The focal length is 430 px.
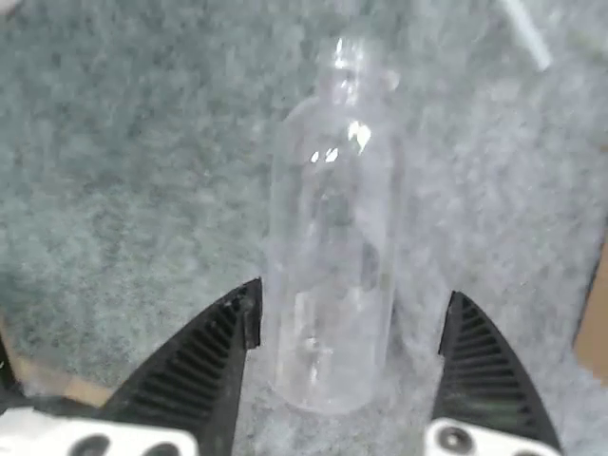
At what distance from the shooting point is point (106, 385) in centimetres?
17.8

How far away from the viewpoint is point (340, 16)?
14.1 cm

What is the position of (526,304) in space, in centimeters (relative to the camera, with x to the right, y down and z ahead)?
(9.2, 3.3, 18.5)

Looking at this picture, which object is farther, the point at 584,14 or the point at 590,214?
the point at 590,214

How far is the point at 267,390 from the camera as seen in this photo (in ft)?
0.601

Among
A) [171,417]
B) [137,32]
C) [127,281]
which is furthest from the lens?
[127,281]

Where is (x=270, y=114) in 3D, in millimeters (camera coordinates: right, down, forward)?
(-15, -40, 148)

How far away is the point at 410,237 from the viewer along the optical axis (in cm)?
16.8

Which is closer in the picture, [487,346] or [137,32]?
[487,346]

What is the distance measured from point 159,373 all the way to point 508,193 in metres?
0.140

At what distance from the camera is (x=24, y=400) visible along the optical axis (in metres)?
0.172

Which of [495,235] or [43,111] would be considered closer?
[43,111]

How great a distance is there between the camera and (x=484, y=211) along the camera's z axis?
169mm

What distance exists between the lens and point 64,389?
17.7 centimetres

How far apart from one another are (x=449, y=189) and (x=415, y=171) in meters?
0.016

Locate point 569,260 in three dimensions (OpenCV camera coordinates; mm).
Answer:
(107, 13, 180)

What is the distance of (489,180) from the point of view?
0.165m

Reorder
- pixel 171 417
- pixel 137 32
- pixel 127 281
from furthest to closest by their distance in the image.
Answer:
pixel 127 281, pixel 137 32, pixel 171 417

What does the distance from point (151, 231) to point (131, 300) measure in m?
0.030

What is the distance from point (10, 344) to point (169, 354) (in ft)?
0.376

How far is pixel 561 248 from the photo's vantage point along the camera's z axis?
178 millimetres
